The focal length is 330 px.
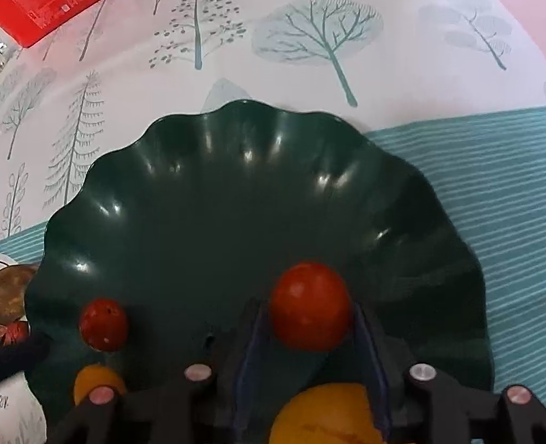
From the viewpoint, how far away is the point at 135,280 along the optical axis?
162 millimetres

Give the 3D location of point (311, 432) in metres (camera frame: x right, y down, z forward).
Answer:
(0.010, 0.065, 0.085)

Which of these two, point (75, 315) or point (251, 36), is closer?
point (75, 315)

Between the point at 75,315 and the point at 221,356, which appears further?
the point at 75,315

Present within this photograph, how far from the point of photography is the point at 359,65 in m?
0.190

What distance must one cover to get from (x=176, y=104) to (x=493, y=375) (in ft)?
0.774

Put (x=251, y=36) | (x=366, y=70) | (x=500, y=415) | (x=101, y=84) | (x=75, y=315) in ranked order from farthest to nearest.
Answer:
(x=101, y=84) → (x=251, y=36) → (x=366, y=70) → (x=75, y=315) → (x=500, y=415)

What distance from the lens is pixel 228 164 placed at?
0.540 feet

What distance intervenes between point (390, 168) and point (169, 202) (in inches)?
4.43

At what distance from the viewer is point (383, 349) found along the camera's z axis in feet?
0.282

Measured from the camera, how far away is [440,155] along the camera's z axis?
0.521ft

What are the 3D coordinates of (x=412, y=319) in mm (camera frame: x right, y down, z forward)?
(57, 41, 122)

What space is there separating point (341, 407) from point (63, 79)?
0.364 metres

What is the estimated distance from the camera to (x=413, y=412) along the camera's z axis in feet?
0.214

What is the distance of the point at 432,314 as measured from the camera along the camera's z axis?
0.387ft

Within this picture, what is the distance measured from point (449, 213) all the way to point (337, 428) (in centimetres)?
11.6

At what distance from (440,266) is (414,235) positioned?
0.056 ft

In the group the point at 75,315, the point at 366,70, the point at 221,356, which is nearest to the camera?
the point at 221,356

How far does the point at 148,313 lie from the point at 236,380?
9.5cm

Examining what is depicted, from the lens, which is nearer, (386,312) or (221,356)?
(221,356)

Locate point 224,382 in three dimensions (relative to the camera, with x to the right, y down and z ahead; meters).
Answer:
(-0.013, 0.041, 0.077)

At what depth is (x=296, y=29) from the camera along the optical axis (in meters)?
0.213

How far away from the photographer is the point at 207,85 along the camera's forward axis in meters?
0.210
